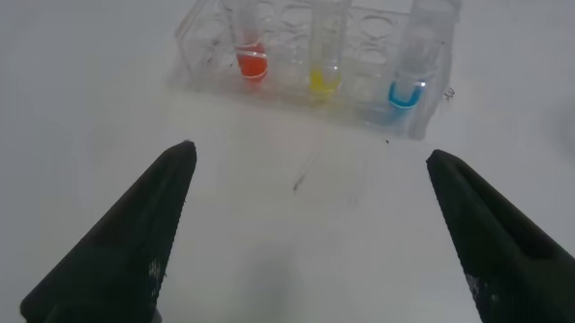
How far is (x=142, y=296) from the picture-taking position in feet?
0.255

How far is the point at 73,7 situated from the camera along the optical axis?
433 mm

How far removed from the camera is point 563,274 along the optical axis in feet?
0.231

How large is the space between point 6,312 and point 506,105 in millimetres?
480

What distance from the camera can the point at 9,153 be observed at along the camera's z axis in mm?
319

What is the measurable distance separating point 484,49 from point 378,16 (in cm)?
12.4

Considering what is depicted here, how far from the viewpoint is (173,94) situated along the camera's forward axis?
34.5 cm

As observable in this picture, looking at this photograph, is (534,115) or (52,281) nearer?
(52,281)

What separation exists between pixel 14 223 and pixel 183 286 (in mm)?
176

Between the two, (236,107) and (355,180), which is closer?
(355,180)

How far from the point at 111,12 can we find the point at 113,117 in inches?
7.26

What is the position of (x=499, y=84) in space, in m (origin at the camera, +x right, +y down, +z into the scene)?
(0.219, -0.079, 0.325)

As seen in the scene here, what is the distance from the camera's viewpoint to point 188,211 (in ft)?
0.910

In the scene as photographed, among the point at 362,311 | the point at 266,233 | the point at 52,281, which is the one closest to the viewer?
the point at 52,281

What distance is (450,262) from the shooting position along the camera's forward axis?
242 millimetres

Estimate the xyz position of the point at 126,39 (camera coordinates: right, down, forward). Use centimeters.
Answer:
(-20.3, -15.4, 39.5)

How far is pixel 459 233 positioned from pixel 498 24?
0.377m

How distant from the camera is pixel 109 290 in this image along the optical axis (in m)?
0.065

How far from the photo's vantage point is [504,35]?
36.0cm

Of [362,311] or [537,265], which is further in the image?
[362,311]

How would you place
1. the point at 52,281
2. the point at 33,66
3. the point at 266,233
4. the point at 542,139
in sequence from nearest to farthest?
the point at 52,281 → the point at 266,233 → the point at 542,139 → the point at 33,66

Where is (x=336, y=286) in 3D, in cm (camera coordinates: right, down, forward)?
(3.7, 9.6, 23.9)

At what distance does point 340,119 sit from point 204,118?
0.138 metres
